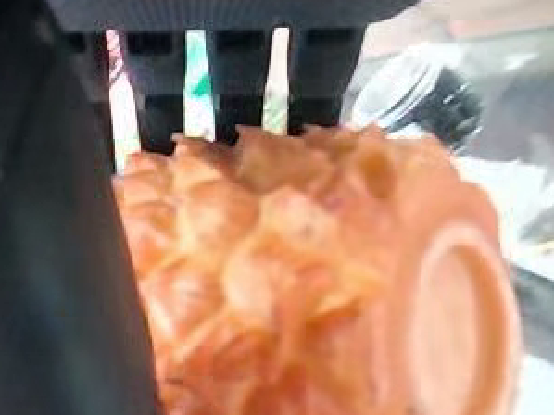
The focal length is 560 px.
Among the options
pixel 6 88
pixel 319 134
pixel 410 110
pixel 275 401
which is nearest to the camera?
pixel 6 88

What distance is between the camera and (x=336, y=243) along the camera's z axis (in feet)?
0.34

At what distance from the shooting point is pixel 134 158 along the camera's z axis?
0.424 ft

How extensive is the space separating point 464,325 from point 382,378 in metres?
0.02

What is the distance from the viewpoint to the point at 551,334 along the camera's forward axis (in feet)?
1.01

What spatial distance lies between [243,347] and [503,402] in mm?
56

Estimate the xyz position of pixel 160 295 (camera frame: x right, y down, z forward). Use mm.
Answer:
(-22, 17, 103)

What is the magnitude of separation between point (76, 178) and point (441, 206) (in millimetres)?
75

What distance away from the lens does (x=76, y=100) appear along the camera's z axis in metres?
0.06

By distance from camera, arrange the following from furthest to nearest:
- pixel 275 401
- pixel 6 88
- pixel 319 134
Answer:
1. pixel 319 134
2. pixel 275 401
3. pixel 6 88

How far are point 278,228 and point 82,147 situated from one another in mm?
50

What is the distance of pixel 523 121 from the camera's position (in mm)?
427

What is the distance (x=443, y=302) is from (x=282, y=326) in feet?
0.11

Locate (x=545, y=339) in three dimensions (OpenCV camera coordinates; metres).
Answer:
(0.131, 0.066, 0.309)

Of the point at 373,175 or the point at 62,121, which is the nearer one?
the point at 62,121

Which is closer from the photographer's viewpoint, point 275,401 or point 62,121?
point 62,121

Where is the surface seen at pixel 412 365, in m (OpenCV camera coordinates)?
(0.023, 0.028, 0.106)

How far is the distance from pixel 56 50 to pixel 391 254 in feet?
0.24

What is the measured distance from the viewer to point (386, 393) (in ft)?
0.33

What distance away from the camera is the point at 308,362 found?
100 millimetres

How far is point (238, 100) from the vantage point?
136 millimetres

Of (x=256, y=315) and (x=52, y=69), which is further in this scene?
(x=256, y=315)

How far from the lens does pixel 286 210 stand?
0.343ft
